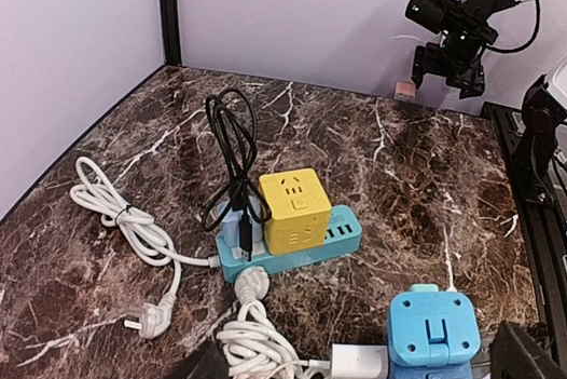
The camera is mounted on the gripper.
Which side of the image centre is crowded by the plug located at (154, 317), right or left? Left
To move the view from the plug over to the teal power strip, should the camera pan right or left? Right
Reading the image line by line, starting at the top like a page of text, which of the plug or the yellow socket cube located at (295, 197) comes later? The plug
